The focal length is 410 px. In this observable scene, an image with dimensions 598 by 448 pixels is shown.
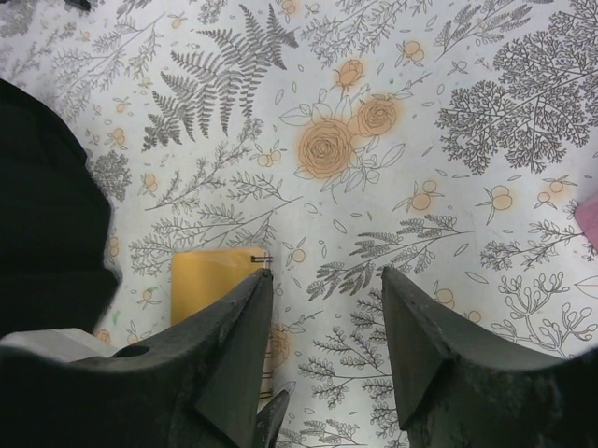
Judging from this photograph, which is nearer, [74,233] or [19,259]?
[19,259]

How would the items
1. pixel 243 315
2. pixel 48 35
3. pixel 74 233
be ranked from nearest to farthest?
pixel 243 315 < pixel 74 233 < pixel 48 35

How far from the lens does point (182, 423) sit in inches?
2.48

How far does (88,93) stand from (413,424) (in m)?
0.41

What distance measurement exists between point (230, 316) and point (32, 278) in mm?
238

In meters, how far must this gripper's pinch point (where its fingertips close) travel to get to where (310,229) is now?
0.13

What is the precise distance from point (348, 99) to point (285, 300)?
14.6cm

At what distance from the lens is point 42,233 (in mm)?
290

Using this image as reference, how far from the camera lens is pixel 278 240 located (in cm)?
28.7

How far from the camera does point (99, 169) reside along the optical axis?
368 millimetres

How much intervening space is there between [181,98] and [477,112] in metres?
0.23

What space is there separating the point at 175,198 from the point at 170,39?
0.14 m

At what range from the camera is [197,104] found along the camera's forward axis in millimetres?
335

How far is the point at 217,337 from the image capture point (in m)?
0.09

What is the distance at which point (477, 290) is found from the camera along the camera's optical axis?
0.23 metres

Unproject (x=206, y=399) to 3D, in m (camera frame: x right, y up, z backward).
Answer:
(-0.016, -0.031, -0.072)

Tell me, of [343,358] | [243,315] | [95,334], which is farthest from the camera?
[95,334]

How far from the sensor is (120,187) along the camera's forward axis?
0.35m

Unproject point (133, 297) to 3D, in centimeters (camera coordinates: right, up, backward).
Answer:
(-13.2, -5.9, -33.1)

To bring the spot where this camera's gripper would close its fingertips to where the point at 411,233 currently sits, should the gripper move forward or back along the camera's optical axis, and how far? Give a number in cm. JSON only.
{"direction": "forward", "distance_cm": 10.2}

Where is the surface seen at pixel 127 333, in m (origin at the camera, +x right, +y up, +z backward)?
(-0.135, -0.087, -0.328)

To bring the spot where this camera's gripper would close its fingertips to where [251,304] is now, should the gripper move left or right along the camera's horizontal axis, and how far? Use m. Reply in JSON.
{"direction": "left", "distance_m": 0.023}

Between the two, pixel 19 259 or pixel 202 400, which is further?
pixel 19 259

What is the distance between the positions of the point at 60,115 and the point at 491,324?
0.41 meters

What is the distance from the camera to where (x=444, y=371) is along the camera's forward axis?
0.222 ft

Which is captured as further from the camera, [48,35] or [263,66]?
[48,35]

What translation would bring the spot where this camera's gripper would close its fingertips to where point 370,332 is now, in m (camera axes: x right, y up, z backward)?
(0.035, -0.049, -0.103)
